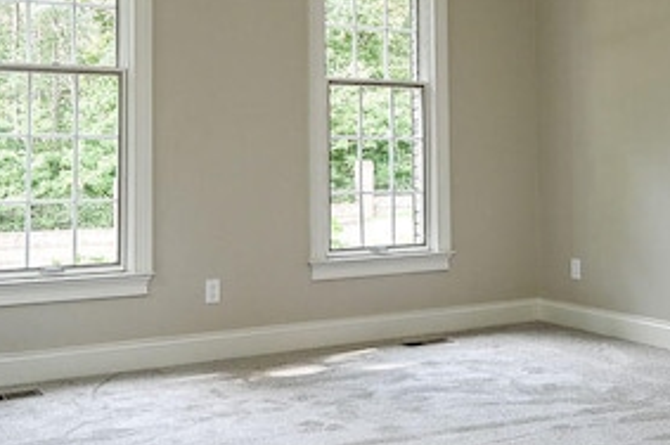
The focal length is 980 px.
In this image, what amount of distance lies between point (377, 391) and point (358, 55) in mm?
2150

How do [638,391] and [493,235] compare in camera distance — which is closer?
[638,391]

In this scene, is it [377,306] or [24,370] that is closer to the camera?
[24,370]

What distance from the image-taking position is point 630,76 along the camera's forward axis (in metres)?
5.44

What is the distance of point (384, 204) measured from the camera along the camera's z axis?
5862 millimetres

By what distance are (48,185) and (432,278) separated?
88.5 inches

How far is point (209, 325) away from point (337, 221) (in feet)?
3.16

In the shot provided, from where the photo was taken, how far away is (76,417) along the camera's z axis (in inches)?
165

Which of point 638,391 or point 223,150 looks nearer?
point 638,391

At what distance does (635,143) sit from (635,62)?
46cm

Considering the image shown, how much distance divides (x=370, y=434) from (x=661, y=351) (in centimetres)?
211

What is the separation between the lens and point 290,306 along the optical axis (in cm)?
549

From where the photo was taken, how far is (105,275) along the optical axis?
500 centimetres

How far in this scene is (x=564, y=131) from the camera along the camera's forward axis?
19.6 ft

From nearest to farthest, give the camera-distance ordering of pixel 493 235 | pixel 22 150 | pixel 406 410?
1. pixel 406 410
2. pixel 22 150
3. pixel 493 235

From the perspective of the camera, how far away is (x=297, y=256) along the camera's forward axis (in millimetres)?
5490

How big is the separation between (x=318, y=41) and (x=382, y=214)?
1101 mm

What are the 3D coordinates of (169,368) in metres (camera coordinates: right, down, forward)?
(-0.81, 0.71, 5.09)

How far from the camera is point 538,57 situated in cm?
617

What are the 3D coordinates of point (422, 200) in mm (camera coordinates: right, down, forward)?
(537, -140, 5995)

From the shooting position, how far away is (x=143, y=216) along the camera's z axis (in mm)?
5066

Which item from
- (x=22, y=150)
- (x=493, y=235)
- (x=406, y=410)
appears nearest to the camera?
(x=406, y=410)

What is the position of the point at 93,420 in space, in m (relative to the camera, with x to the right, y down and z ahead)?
(-0.95, 0.77, 4.14)
